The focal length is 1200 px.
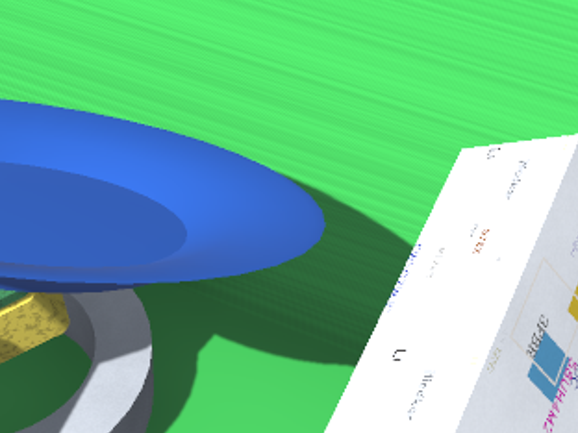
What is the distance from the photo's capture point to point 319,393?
0.428 m

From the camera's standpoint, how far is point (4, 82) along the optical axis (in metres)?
0.440

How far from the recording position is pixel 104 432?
1.250ft

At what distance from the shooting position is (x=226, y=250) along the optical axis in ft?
0.967

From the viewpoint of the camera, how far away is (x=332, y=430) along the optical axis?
0.267m

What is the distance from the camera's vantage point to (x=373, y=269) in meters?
0.413

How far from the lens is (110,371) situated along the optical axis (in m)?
0.400

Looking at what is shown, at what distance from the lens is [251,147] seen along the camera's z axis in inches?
15.91

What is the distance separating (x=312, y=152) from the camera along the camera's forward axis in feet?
1.291
